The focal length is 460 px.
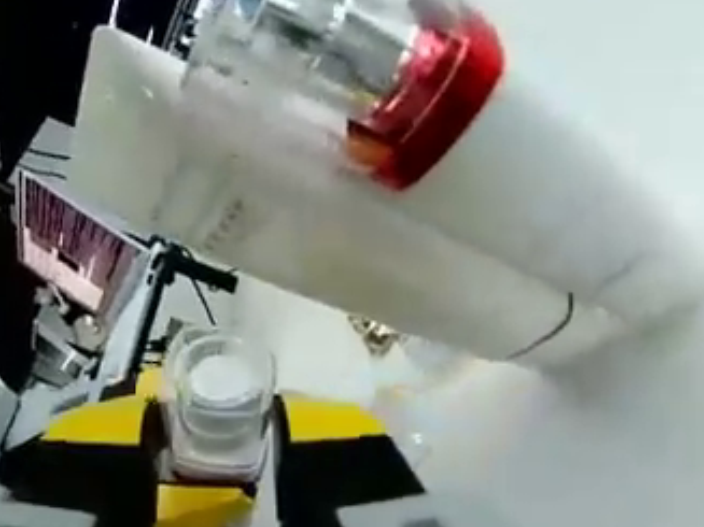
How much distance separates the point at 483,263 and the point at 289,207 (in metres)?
0.052

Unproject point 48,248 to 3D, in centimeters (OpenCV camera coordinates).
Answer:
(-51.7, -1.3, 65.7)

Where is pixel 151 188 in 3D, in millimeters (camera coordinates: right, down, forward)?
(-48, -18, 101)

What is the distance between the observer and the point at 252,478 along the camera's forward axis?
0.377ft

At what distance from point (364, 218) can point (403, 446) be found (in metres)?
0.168

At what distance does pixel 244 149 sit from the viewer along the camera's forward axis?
0.089 meters

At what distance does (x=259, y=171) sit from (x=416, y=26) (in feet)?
0.146

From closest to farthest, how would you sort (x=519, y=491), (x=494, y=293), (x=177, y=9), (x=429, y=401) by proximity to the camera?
(x=494, y=293), (x=519, y=491), (x=429, y=401), (x=177, y=9)

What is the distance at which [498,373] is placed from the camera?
0.643ft

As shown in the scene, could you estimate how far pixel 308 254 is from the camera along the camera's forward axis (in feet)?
0.368

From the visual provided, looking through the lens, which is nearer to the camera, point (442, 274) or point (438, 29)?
point (438, 29)

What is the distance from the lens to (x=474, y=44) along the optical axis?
0.218ft

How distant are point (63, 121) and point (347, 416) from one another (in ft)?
17.648

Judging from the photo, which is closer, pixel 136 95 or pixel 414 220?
pixel 136 95

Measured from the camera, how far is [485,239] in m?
0.100

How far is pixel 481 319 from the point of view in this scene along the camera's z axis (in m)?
0.130

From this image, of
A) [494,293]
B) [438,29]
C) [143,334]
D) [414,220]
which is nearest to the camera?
[438,29]

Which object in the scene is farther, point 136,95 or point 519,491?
point 519,491

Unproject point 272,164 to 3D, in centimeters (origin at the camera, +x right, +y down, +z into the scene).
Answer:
(-1.6, -2.1, 9.2)

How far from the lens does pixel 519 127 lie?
2.96 inches

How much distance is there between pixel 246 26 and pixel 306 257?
0.059 m

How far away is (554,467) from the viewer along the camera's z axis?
0.149 m

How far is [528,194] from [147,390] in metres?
0.135
